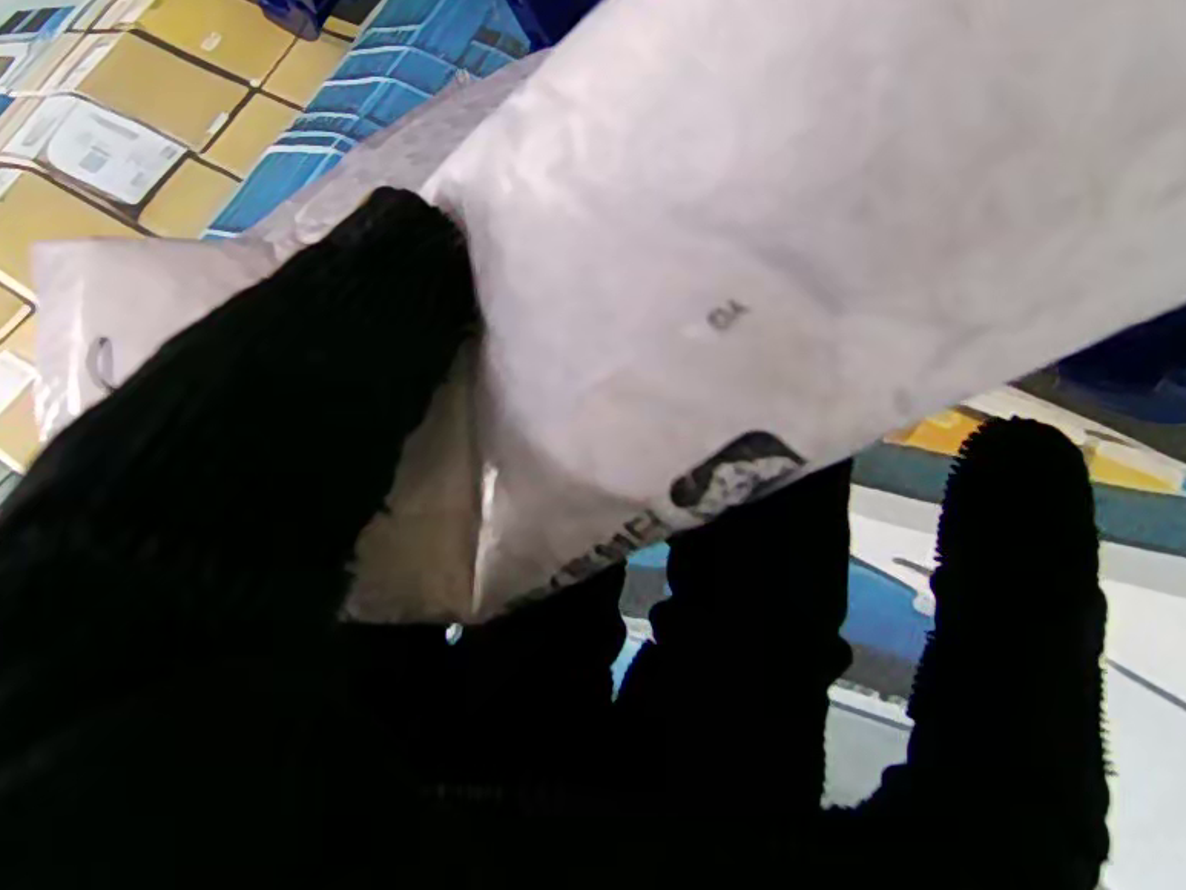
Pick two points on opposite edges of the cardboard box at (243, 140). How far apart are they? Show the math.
True span ≈ 4.1 cm
Opposite edges: (221, 167), (277, 102)
Span in the image = sqrt((277 - 221)^2 + (167 - 102)^2) = 86 px
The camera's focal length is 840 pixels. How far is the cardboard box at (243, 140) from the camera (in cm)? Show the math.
Depth = focal length * true span / span in the image = 840 * 4.1 / 86 = 40.0 cm
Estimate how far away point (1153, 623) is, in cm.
27.3
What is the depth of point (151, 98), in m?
0.41
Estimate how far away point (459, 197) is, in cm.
9.7
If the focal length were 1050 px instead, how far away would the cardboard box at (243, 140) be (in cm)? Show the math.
Depth = focal length * true span / span in the image = 1050 * 4.1 / 86 = 50.1 cm
